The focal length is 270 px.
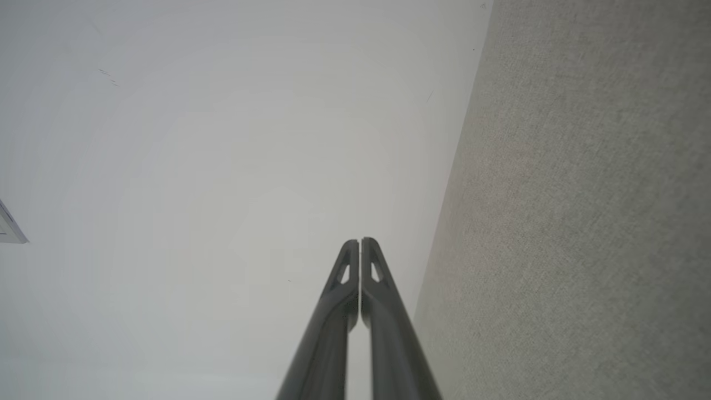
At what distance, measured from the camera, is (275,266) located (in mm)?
654

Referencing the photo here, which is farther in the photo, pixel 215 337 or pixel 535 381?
pixel 215 337

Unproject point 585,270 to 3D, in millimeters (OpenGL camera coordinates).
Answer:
(136, -42, -157)

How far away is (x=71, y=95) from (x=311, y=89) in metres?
0.425

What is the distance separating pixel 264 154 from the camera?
540mm

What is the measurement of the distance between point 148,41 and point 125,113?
13.6 cm

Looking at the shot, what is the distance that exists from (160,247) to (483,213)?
652mm

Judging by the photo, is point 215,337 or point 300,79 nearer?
point 300,79

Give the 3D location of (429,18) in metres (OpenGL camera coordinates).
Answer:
(0.130, 0.312, -0.465)

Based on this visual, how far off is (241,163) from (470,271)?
0.456 m

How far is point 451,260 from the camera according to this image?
37.2 cm

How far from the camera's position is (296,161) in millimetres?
551

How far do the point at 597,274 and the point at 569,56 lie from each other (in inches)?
5.53

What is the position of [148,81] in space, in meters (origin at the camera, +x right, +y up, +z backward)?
(-0.357, 0.203, -0.463)

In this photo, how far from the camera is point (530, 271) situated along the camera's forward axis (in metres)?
0.204

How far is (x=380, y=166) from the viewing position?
567 millimetres

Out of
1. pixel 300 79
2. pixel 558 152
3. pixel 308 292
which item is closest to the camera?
pixel 558 152

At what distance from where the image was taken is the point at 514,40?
9.82 inches

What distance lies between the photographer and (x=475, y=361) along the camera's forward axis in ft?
0.931

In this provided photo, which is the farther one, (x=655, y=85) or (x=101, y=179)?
(x=101, y=179)

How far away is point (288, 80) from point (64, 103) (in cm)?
40.3

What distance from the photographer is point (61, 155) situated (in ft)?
1.642

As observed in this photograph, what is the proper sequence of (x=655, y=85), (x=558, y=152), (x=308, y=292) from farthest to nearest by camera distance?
(x=308, y=292)
(x=558, y=152)
(x=655, y=85)
